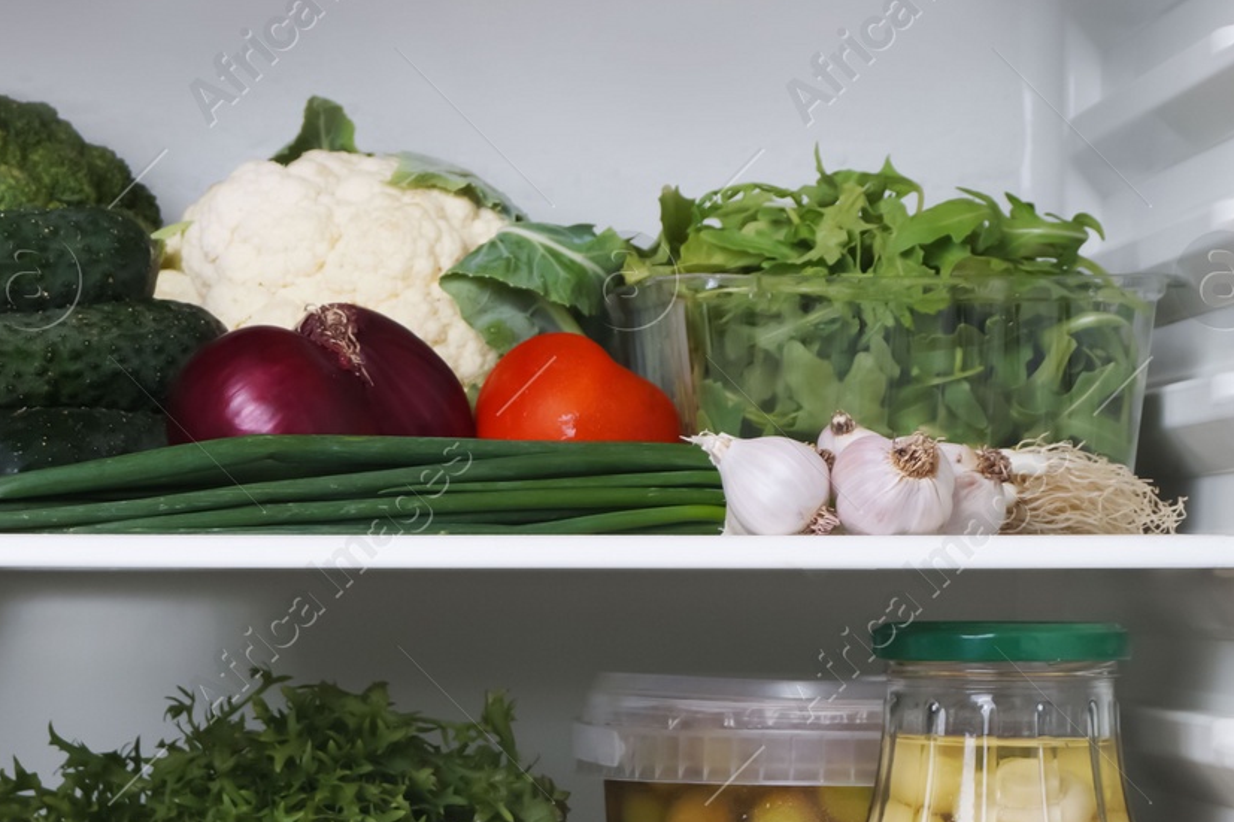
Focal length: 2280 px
[request] Who's farther from the camera here, the point at x=433, y=618 or the green onion at x=273, y=494?
[reply] point at x=433, y=618
[request] From where this photo was taken, how far away is the clear plastic container with greens at x=901, y=354? Measure in metres. No need to be exact.
[reply] 0.59
[request] Find the distance between the point at x=1097, y=303 and the camera. Measure in metres. No need to be exact.
[reply] 0.59
[request] What's the straight distance from the clear plastic container with greens at x=901, y=354 over to the green onion at x=273, y=494? Measure in metres. No need to be exact.
[reply] 0.17
[request] So how far away from us is the point at x=1004, y=243 in this picture? Measure in metres. No need to be exact.
[reply] 0.61
